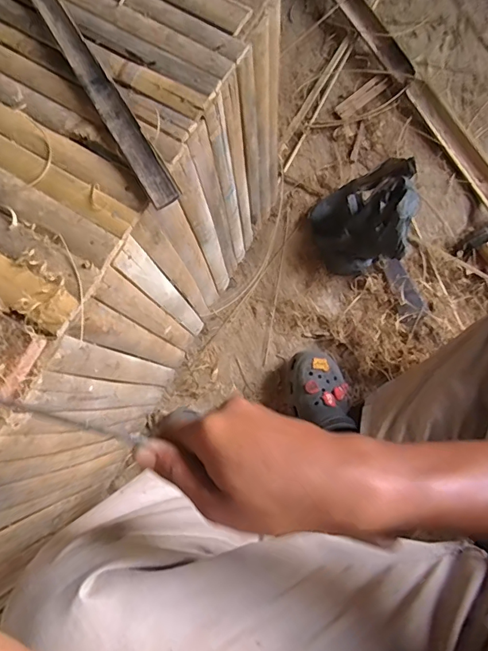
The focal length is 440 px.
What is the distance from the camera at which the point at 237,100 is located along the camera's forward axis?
41.5cm

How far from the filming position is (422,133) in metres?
0.819

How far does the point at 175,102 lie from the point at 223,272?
353 millimetres

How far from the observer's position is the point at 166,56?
1.234 feet

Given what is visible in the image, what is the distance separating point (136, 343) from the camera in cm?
49.7

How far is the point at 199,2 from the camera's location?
378 mm

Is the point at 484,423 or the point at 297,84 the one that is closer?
the point at 484,423

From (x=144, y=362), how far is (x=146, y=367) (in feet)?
0.054

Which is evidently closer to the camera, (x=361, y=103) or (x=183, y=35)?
(x=183, y=35)

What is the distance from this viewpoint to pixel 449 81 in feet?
2.770

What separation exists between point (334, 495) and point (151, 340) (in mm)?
342

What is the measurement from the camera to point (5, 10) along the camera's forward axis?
0.395 meters

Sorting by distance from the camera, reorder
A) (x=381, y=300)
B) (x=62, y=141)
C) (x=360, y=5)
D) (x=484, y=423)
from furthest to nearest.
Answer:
(x=360, y=5)
(x=381, y=300)
(x=484, y=423)
(x=62, y=141)

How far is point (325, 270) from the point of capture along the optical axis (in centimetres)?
79.8

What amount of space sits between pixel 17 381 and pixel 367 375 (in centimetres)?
58.0

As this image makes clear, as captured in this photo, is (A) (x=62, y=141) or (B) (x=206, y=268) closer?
(A) (x=62, y=141)

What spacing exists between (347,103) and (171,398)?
0.655m

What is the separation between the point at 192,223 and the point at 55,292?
0.176 metres

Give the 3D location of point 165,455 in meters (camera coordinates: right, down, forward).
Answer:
(-0.048, 0.079, 0.276)

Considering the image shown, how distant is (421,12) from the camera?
34.69 inches

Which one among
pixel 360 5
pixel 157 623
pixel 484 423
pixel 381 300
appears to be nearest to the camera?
pixel 157 623

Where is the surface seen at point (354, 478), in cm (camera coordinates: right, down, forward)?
(6.3, 8.6, 25.3)

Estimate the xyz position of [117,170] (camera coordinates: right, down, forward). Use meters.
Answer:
(-0.103, -0.128, 0.362)
